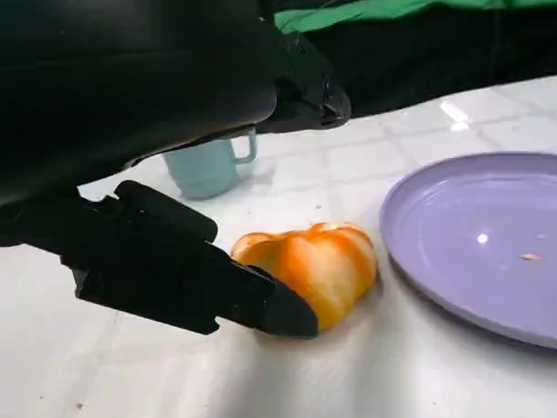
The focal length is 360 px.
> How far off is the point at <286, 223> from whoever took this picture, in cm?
33.5 cm.
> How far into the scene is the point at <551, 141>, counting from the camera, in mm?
369 mm.
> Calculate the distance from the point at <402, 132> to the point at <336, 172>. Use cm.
12.3 cm.
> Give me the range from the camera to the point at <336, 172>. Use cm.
39.9 cm.
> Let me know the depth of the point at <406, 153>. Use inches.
16.0 in.
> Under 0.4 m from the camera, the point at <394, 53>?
No.
